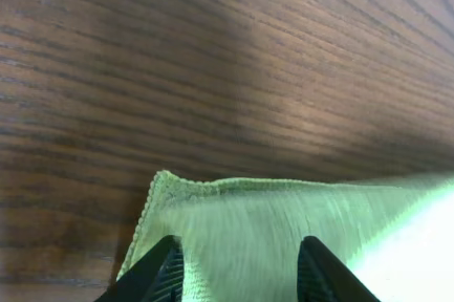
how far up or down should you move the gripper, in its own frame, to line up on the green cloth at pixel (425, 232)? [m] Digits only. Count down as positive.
0.061

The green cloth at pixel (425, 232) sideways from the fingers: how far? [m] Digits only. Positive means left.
-0.106

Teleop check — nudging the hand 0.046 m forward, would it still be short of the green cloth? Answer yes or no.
yes

